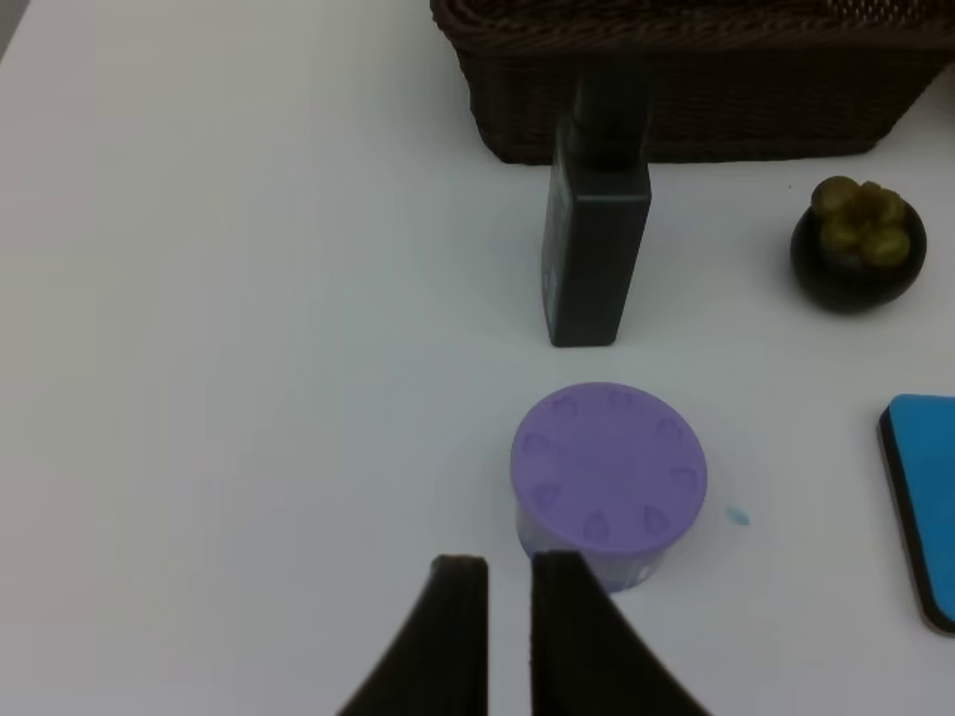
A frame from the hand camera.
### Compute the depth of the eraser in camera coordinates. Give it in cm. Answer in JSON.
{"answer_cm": 39.0}

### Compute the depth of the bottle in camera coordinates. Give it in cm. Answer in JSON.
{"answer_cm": 38.4}

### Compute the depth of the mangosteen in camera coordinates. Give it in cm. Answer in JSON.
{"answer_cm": 42.8}

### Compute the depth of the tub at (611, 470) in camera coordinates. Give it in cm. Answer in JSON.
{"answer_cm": 34.9}

